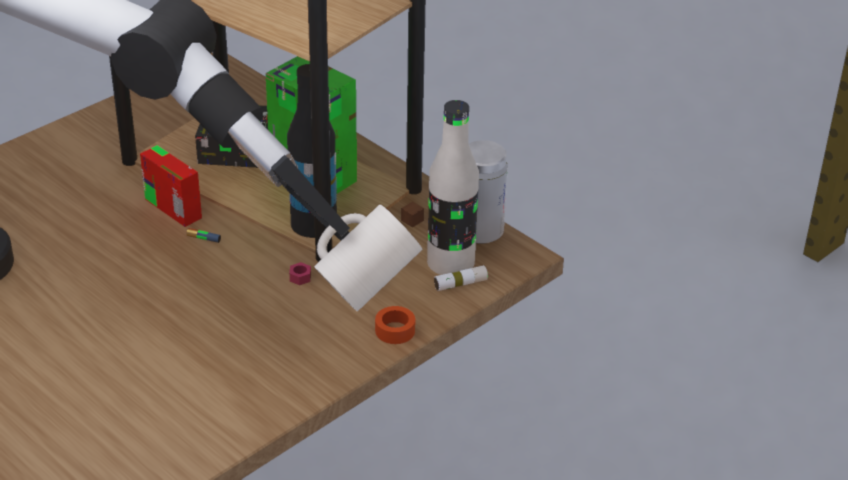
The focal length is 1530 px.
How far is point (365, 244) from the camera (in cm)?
160.1
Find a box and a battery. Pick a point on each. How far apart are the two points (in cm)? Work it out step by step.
Box: pixel (171, 185), depth ≈ 195.8 cm
Battery: pixel (460, 278), depth ≈ 188.5 cm
Difference in the image plane ≈ 38.5 cm
Depth difference = 195.8 - 188.5 = 7.3 cm
Distance = √(difference in the image plane² + depth difference²) = √(38.5² + 7.3²) = 39.2 cm
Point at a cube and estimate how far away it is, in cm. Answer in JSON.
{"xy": [412, 214], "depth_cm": 197.8}
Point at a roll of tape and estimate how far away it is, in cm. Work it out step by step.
Pixel: (391, 332)
Edge pixels: (375, 325), (414, 325)
Apparent size = 414 - 375 = 39 px
Physical size ≈ 4.6 cm
Distance from the camera = focal length × physical size / apparent size = 1530 × 4.6 / 39 = 180.5 cm
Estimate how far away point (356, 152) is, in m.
2.030
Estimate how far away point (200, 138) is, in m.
2.059
